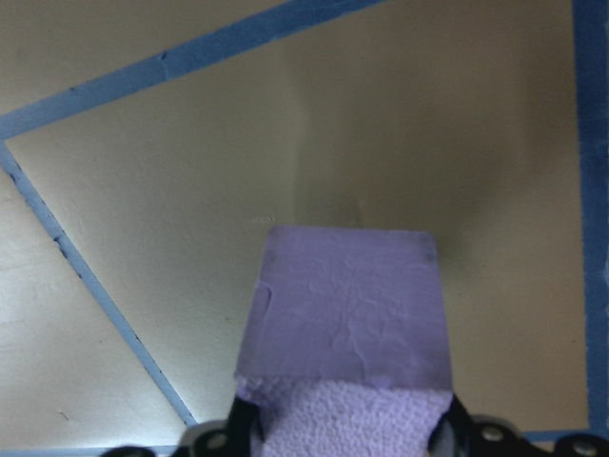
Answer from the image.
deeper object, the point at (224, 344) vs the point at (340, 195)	the point at (224, 344)
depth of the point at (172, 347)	9.9 in
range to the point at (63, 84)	6.9 in
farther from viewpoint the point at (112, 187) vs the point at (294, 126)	the point at (112, 187)
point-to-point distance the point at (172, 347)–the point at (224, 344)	1.3 in
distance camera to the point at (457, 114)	6.2 in
